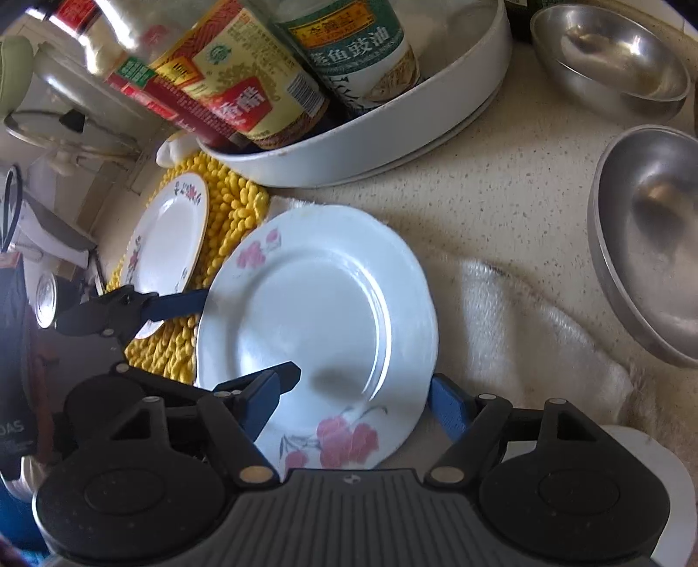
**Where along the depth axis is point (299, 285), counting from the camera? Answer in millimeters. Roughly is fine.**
207

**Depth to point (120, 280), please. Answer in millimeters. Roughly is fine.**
311

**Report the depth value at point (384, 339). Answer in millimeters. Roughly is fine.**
170

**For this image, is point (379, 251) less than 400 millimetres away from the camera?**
yes

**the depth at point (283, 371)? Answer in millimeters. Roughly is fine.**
150

